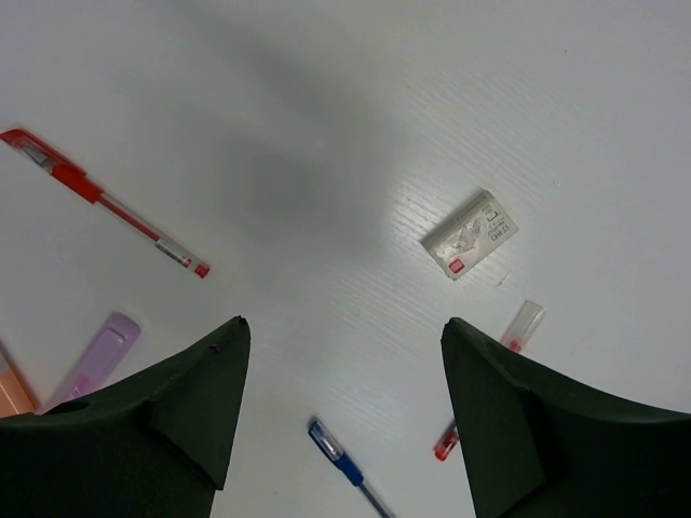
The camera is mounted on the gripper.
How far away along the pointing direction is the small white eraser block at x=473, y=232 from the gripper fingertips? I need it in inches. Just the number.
4.5
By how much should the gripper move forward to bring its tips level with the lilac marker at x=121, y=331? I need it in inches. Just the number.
3.0
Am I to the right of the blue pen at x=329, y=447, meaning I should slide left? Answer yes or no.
Yes.
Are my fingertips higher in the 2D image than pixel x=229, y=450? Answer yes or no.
Yes.
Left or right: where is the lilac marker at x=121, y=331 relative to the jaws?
left
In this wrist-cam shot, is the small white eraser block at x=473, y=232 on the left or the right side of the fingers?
right
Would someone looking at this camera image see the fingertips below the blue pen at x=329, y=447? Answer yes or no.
No.
